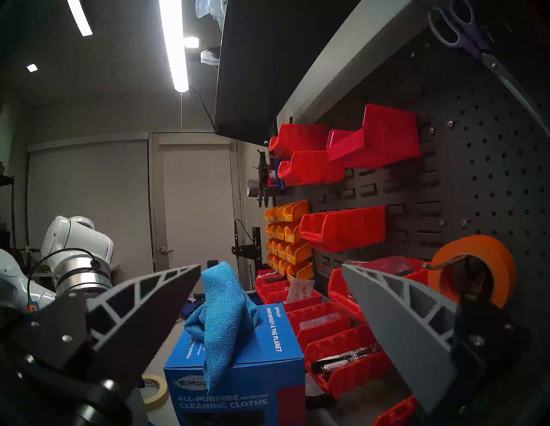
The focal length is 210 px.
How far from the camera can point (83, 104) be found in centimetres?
217.7

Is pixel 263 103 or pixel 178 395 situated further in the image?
pixel 263 103

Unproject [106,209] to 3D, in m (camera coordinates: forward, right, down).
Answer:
(2.268, -1.961, -0.020)

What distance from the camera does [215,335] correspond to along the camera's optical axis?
0.796 feet

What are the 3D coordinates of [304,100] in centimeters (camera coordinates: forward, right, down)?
(98.9, 16.0, -54.1)

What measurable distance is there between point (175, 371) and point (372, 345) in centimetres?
38.8

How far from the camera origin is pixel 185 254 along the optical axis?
2.50 metres

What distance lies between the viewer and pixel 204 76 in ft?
7.29

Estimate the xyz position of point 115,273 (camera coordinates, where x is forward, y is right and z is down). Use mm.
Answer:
(2260, -1856, 740)

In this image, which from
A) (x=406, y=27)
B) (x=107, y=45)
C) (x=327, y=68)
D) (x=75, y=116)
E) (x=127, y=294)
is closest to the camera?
(x=127, y=294)

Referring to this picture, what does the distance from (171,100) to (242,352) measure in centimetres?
303.4

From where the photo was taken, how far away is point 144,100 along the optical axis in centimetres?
241.4

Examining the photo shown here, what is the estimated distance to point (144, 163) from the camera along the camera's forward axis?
2.42 meters

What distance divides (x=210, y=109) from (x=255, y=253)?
7.578ft

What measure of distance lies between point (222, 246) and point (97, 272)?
2460 millimetres

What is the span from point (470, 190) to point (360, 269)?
0.30 m

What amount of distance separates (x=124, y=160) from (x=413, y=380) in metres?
3.02

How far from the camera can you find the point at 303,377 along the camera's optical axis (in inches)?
9.69

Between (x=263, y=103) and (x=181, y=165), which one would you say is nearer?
(x=263, y=103)

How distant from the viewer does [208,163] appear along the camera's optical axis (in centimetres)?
262.4

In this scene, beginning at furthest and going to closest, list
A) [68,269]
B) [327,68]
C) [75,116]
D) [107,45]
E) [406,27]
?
[75,116] → [107,45] → [327,68] → [406,27] → [68,269]

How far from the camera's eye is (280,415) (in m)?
0.24
